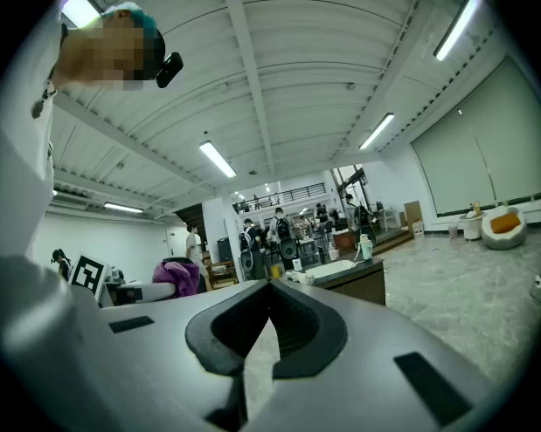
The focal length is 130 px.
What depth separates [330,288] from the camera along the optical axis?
873 millimetres

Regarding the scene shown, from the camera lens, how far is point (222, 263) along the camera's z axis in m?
3.632

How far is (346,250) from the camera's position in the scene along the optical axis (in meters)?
3.095

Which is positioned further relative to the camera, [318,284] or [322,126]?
[322,126]

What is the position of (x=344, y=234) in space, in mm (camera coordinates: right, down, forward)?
(1905, 476, 3123)

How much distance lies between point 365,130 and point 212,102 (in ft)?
10.175

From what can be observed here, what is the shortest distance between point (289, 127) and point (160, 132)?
2093mm

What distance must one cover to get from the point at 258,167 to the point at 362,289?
3.185 meters

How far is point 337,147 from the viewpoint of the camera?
9.544 feet

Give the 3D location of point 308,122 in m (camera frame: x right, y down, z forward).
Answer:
(0.670, -1.665, 2.012)

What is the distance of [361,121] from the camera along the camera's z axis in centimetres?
198.5

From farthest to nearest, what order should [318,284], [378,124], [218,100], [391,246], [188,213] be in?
[188,213]
[391,246]
[378,124]
[218,100]
[318,284]

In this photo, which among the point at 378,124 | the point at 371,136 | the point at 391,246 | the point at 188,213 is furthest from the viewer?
the point at 188,213

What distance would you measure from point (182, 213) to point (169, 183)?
5.702 feet

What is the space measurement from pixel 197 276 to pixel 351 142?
3829 millimetres

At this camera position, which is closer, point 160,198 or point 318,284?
point 318,284

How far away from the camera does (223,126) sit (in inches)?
67.70

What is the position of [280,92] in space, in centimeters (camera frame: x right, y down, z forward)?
(13.8, -162.4, 135.5)

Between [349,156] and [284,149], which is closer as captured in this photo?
[284,149]

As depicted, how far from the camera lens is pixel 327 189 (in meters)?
4.256

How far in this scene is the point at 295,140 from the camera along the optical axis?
2.492 meters

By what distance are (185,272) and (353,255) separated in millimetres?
1486

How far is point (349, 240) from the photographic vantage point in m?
3.088
